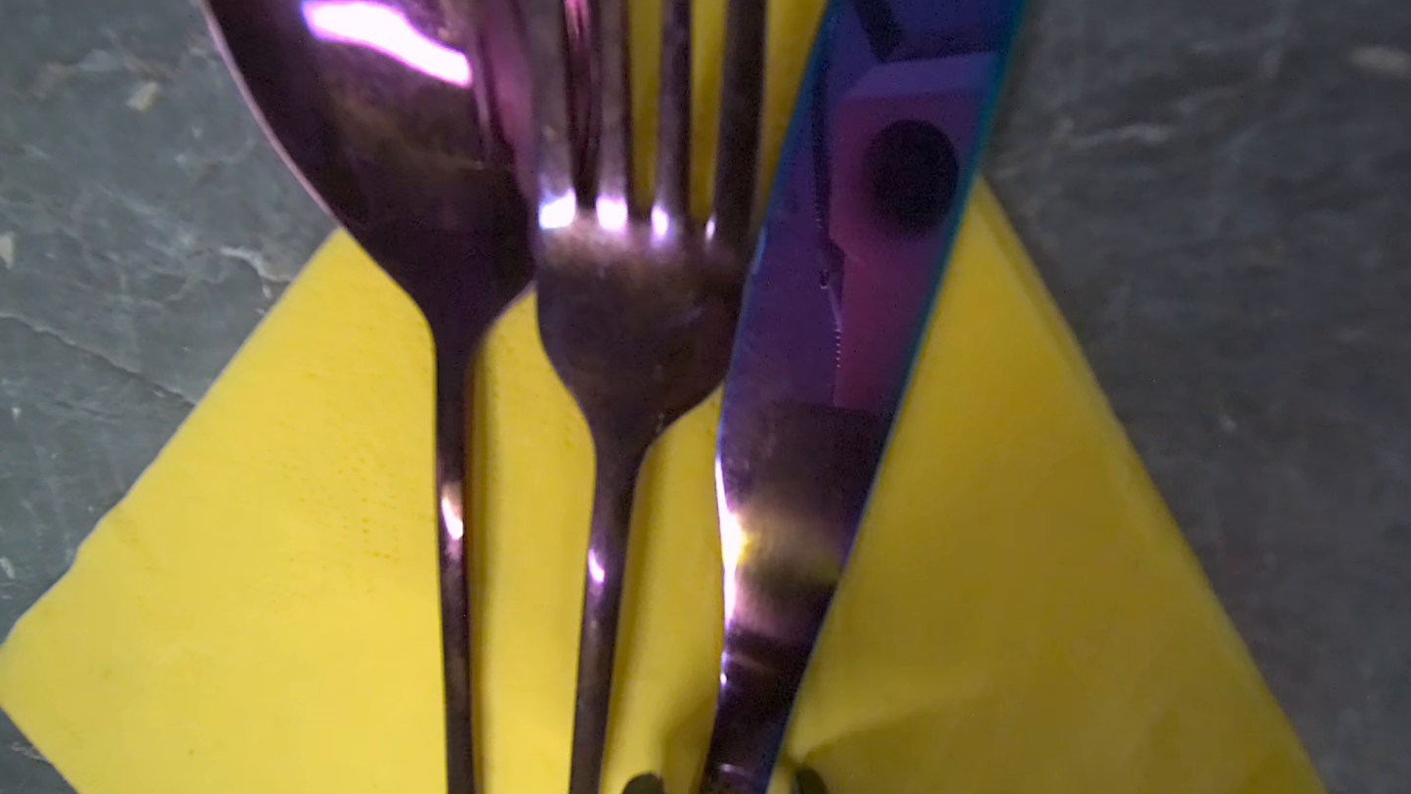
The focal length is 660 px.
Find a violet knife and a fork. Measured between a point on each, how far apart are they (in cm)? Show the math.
Violet knife: at (896, 98), depth ≈ 6.1 cm
Fork: at (636, 278), depth ≈ 7.1 cm
Gap in the image plane ≈ 2.9 cm
Depth gap = 7.1 - 6.1 = 1.0 cm
Distance = √(gap in the image plane² + depth gap²) = √(2.9² + 1.0²) = 3.1 cm
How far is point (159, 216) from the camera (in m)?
0.093
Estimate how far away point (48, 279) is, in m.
0.103
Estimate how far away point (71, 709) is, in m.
0.134
